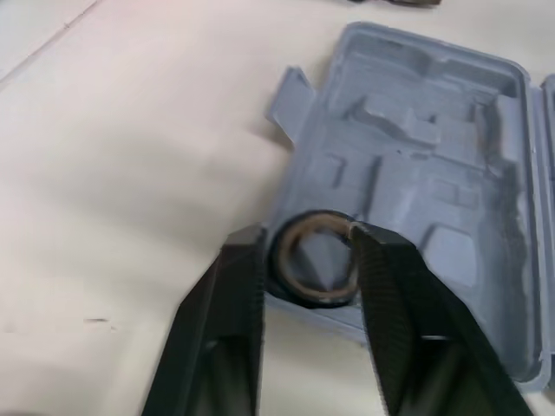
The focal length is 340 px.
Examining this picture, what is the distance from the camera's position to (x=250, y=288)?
0.219 ft

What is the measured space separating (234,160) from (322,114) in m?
0.056

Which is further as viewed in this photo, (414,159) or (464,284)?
(414,159)

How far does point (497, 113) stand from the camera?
19.5 centimetres

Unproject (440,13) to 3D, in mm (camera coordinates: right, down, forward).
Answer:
(135, -162, 280)

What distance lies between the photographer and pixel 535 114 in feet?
0.638

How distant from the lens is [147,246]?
0.162 meters

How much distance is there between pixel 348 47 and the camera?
225mm

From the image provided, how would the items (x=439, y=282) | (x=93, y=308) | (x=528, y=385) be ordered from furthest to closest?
(x=93, y=308) > (x=528, y=385) > (x=439, y=282)

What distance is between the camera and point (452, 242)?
160 mm

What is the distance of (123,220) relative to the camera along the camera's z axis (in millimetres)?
169

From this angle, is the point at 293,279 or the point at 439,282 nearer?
the point at 439,282

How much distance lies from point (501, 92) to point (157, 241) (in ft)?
0.753

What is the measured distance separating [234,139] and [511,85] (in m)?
0.179

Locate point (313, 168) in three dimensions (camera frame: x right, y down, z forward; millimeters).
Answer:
(18, -20, 177)

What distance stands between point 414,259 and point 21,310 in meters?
0.162

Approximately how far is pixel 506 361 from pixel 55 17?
357mm

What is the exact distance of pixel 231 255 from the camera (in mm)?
77

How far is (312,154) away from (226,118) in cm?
6.1

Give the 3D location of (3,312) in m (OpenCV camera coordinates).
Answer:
(-0.119, 0.045, 0.145)

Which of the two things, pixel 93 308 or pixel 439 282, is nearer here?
pixel 439 282

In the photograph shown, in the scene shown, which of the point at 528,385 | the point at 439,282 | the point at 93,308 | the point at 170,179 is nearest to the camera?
the point at 439,282

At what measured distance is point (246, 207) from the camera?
0.173m
